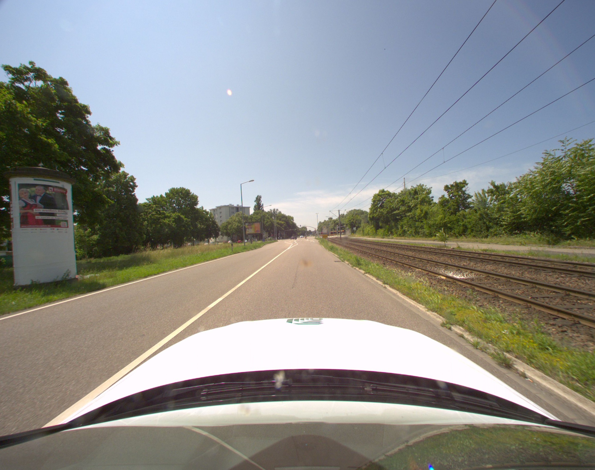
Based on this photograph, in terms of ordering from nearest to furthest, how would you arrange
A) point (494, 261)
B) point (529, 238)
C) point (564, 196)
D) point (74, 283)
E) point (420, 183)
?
point (74, 283), point (494, 261), point (564, 196), point (529, 238), point (420, 183)

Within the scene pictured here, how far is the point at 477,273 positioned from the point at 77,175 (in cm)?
2183

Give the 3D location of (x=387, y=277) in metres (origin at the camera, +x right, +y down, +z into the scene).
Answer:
(2.84, 1.42, 7.35)

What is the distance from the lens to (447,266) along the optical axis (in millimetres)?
9212

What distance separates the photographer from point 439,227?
29902mm

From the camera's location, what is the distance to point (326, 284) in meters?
7.08

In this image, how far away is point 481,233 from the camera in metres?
22.4

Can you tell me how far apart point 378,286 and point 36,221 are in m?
11.3

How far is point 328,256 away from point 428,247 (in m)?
9.17

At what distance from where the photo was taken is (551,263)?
846 cm

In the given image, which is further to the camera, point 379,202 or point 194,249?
point 379,202

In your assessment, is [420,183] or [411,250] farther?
[420,183]

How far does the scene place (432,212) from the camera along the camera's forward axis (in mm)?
30557

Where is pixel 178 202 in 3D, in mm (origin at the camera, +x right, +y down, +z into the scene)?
(-42515, -10533, 76827)

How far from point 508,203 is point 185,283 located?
23.9 meters

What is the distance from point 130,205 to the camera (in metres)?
37.7

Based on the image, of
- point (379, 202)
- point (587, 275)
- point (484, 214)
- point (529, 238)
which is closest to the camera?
point (587, 275)

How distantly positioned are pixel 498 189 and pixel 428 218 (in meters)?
11.6

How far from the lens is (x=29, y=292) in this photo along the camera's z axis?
22.3ft

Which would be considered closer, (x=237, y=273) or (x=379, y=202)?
(x=237, y=273)

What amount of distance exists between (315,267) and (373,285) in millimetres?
4457

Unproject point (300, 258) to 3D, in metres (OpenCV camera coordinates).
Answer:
(-0.09, 1.69, 15.16)

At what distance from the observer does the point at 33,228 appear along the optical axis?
24.3ft
